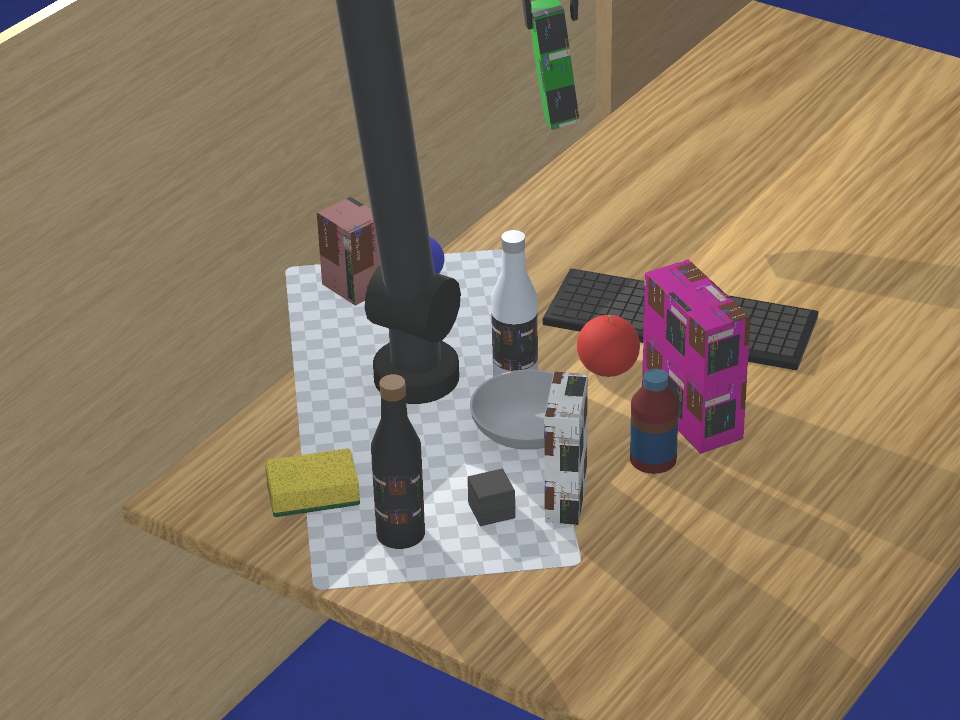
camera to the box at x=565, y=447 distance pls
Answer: I'd say 8.9 ft.
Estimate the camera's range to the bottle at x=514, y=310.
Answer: Estimated at 9.6 ft.
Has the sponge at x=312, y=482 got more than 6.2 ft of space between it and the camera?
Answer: Yes
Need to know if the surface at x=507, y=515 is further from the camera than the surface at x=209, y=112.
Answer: No
